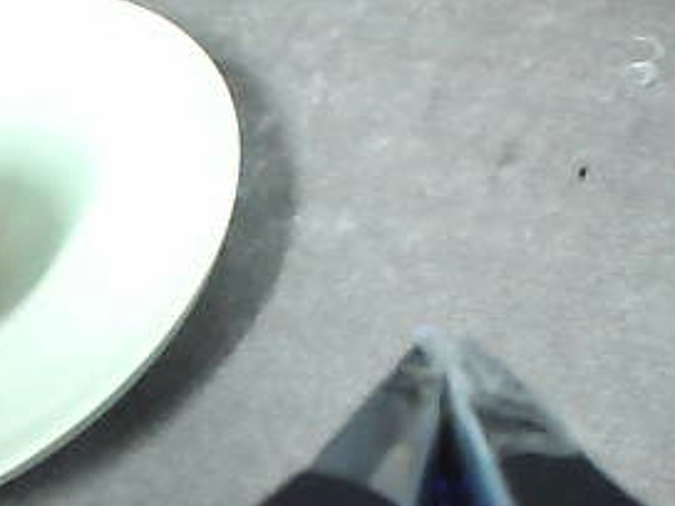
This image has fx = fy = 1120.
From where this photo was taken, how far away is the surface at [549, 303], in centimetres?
31.3 centimetres
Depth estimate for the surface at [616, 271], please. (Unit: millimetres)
314 millimetres
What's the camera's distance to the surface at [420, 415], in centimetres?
11.0 centimetres
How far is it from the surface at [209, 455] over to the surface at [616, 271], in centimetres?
12.3 centimetres
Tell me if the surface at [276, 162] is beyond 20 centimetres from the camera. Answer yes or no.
yes
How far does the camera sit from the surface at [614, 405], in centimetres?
29.2 centimetres
